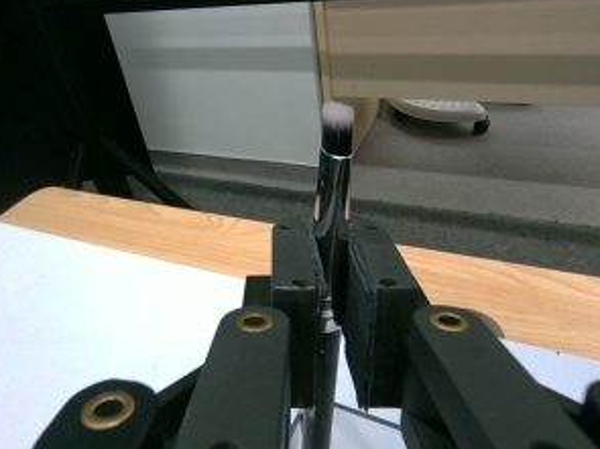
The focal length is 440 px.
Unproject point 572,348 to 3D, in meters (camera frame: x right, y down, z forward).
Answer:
(0.184, 0.084, 0.302)

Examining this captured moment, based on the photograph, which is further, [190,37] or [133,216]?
[190,37]

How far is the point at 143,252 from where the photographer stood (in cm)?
44.1

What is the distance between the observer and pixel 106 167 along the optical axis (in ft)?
4.925

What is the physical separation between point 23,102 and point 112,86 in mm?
271

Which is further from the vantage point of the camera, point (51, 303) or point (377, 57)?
point (377, 57)

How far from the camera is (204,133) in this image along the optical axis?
1637 millimetres

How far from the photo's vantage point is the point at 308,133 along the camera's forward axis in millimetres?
1481

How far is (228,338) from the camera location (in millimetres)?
66

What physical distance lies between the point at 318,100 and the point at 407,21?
347 millimetres

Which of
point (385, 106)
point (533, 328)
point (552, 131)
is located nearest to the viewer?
point (533, 328)

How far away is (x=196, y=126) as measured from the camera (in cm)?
163.3

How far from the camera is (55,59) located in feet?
4.185

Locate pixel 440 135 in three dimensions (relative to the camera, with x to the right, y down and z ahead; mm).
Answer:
(557, -357, 1776)

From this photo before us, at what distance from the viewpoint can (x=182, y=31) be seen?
1.425 meters

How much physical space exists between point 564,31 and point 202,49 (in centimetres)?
102.4

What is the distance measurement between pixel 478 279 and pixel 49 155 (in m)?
1.438
